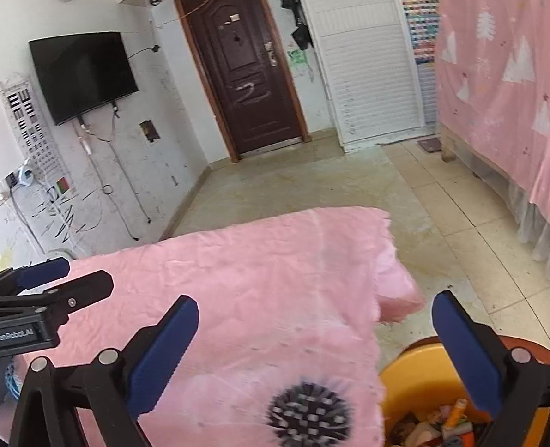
[request] Give a pixel on a pink tablecloth, and its distance along the optical axis in centimetres.
[reply] (265, 272), 26.5 cm
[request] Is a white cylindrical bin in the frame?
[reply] no
[request] Given 46 cm, is the orange bin at (408, 377) nearer the camera than that?
[reply] yes
[request] distance from camera to the surface at (326, 371)?
[reply] 16.5 cm
